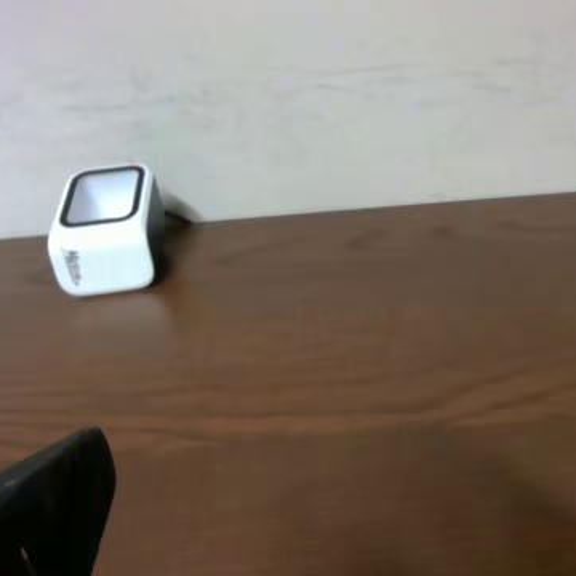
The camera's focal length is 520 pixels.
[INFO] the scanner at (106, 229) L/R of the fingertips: Left
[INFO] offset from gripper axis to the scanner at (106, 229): 230 mm left / 72 mm down
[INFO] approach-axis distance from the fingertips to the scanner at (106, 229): 360 mm
